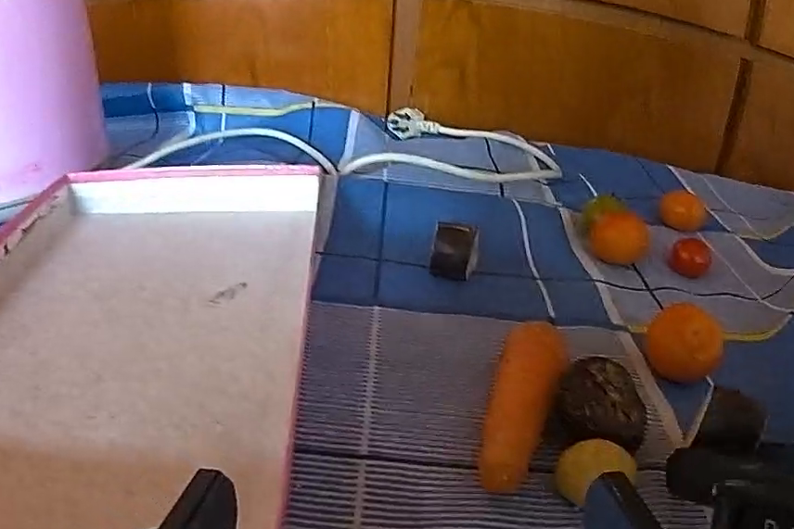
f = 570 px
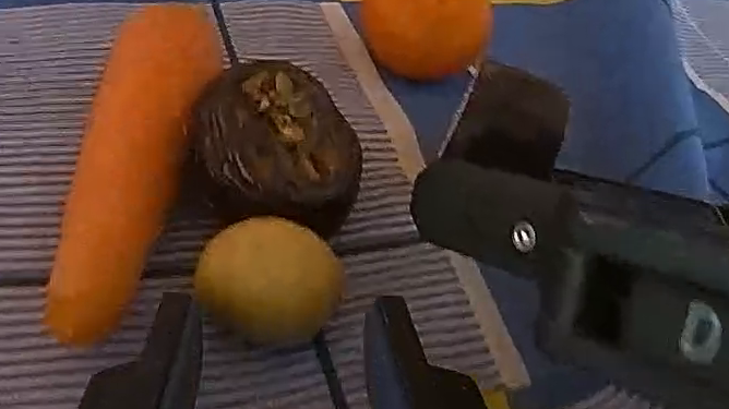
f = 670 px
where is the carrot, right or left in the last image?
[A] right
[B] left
[B] left
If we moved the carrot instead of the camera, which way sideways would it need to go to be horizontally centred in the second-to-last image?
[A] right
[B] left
[B] left
